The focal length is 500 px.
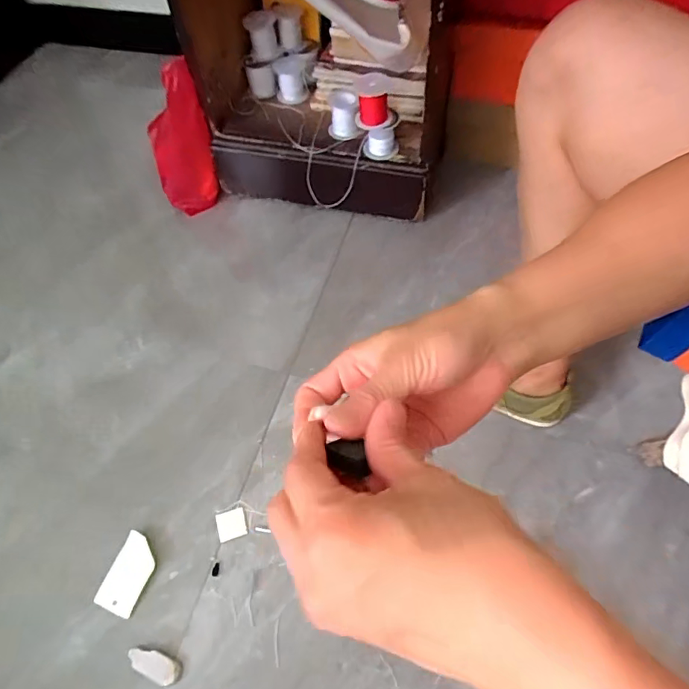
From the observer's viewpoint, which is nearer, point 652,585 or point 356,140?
point 652,585

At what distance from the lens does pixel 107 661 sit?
55.8cm

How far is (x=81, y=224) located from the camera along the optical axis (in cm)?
94.0

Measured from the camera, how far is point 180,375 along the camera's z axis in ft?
2.396

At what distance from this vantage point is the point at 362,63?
84.5 centimetres

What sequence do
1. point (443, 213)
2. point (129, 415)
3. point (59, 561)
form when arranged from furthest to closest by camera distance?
point (443, 213) → point (129, 415) → point (59, 561)

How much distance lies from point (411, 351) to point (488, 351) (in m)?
0.046

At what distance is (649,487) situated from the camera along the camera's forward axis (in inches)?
24.45

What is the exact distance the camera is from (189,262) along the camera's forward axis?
0.858 m

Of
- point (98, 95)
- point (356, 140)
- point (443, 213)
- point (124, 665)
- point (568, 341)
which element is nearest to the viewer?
point (568, 341)

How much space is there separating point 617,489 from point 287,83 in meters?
0.803

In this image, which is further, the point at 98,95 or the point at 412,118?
the point at 98,95

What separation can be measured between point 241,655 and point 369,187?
685mm

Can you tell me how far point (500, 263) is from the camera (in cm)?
80.6

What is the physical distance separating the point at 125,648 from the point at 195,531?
14.0 centimetres

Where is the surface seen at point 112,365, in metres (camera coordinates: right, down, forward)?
(-0.362, 0.032, 0.775)

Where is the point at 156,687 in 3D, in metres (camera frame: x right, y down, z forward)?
(-0.204, 0.373, 0.538)

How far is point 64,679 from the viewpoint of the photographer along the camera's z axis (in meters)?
0.556

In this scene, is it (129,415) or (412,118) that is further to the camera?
(412,118)

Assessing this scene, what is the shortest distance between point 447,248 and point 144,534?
0.619 metres

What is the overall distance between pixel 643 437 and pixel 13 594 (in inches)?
32.06

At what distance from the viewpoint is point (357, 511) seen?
17.1cm

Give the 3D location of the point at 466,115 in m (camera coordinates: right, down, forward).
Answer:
(0.208, -0.390, 0.845)
